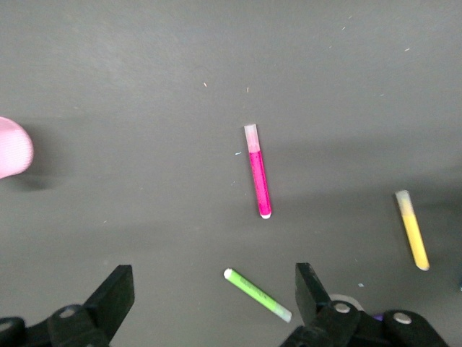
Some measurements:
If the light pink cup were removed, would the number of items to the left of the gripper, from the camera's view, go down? yes
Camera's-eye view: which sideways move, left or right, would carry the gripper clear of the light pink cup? right
